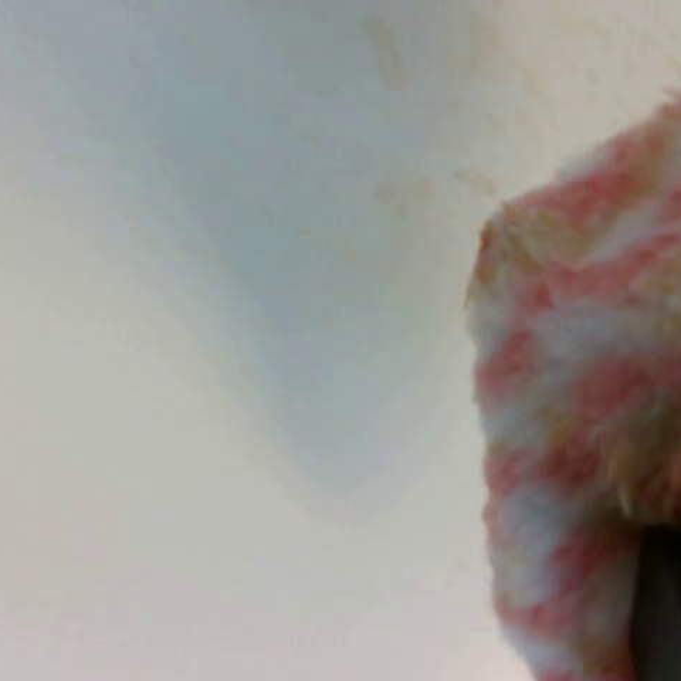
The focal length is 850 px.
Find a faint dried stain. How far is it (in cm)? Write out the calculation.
Location: (405, 197)
Endpoints: (379, 201), (430, 197)
Span in the image = √((430 − 379)² + (201 − 197)²) = 51 px
True span ≈ 1.2 cm
Distance = focal length × true span ÷ span in the image = 850 × 1.2 ÷ 51 = 20.0 cm
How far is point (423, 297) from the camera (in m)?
0.200
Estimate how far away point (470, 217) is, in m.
0.200
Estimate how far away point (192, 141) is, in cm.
18.3
